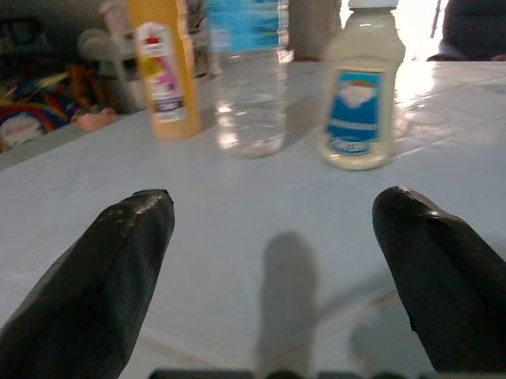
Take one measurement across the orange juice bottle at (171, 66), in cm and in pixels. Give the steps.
Actual span ≈ 5.3 cm
Endpoints: (140, 71), (193, 63)
Span in pixels = √((193 − 140)² + (71 − 63)²) = 54 px
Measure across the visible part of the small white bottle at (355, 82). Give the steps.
Actual span ≈ 4.6 cm
Endpoints: (332, 81), (394, 86)
Span in pixels = √((394 − 332)² + (86 − 81)²) = 62 px
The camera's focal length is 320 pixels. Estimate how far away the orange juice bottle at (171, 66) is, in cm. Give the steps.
Depth = focal length × actual span ÷ span in pixels = 320 × 5.3 ÷ 54 = 31.4 cm
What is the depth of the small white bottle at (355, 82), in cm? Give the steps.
Depth = focal length × actual span ÷ span in pixels = 320 × 4.6 ÷ 62 = 23.7 cm
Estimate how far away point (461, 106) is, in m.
0.406
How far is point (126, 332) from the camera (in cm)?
6.9
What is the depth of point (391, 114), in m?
0.242
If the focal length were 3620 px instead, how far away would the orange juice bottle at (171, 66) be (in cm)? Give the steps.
Depth = focal length × actual span ÷ span in pixels = 3620 × 5.3 ÷ 54 = 355.3 cm
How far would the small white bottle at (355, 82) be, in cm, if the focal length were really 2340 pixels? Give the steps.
Depth = focal length × actual span ÷ span in pixels = 2340 × 4.6 ÷ 62 = 173.6 cm
